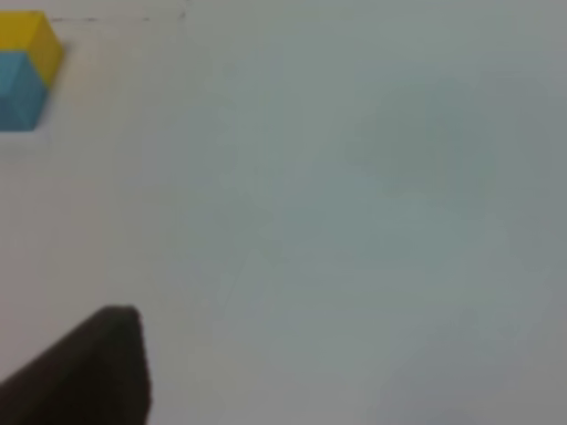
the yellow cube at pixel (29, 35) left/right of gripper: left
